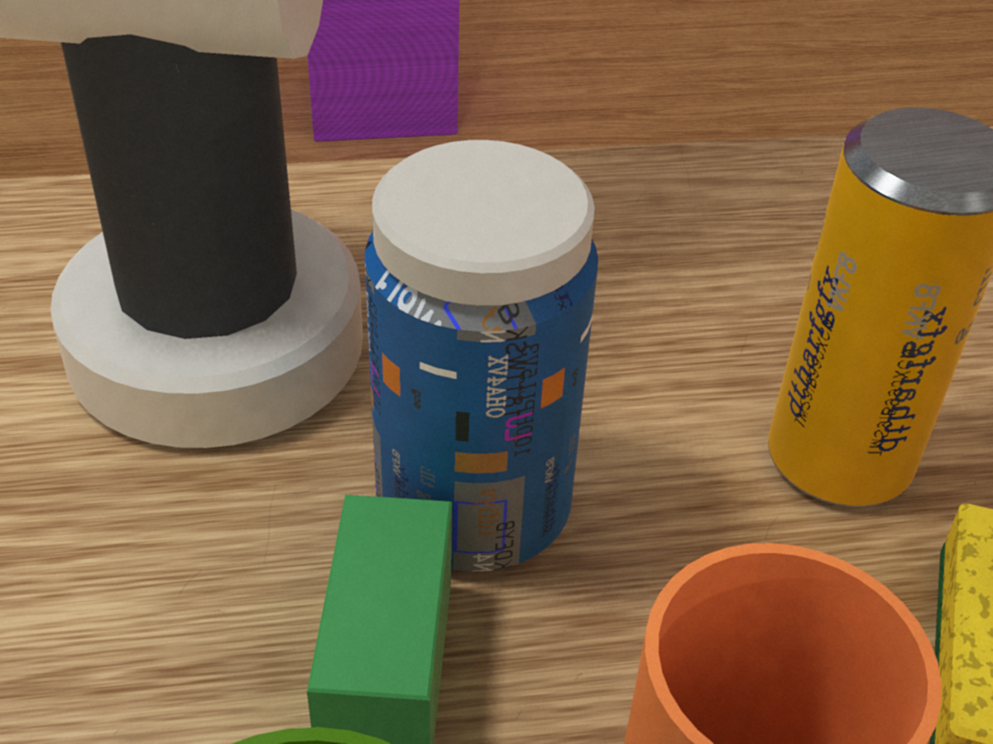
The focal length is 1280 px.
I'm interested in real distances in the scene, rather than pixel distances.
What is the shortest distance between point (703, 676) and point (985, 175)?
0.16 meters

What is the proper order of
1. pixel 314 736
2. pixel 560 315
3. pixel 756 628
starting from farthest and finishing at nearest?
1. pixel 560 315
2. pixel 756 628
3. pixel 314 736

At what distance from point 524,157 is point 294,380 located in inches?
5.13

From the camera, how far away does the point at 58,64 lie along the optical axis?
6.597 feet

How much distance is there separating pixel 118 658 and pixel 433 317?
151 mm

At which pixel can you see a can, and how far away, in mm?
(886,305), 385 mm

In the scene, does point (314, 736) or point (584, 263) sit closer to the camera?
point (314, 736)

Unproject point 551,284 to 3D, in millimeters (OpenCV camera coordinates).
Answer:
(15, -24, 345)

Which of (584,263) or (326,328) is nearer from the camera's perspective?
(584,263)

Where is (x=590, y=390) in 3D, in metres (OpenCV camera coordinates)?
(0.036, 0.007, 0.489)

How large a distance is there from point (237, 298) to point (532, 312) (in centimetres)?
14.0

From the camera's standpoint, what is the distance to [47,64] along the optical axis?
2.01m

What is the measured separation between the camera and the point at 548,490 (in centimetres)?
40.3

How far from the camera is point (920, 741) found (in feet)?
0.90

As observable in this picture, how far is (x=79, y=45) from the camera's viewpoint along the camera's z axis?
380mm

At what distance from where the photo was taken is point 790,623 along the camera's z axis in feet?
1.07

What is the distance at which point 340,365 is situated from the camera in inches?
18.53

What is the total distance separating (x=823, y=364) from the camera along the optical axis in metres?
0.41
